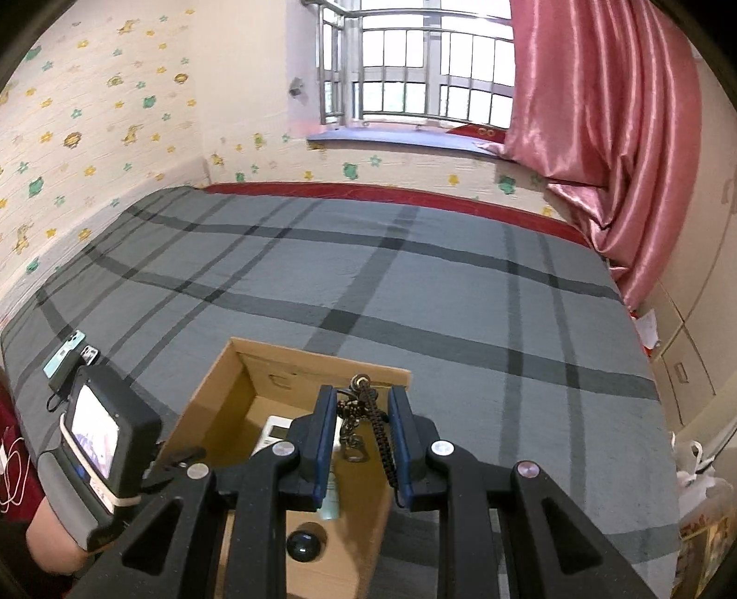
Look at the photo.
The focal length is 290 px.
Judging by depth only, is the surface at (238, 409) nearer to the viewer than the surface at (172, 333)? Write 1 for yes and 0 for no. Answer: 1
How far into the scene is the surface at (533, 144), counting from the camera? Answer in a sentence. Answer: Seen from the camera, the surface at (533, 144) lies at a depth of 32.4 inches.
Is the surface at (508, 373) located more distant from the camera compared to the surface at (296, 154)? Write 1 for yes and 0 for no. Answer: 0
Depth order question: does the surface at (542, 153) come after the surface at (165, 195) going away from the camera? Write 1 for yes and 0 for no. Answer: 0
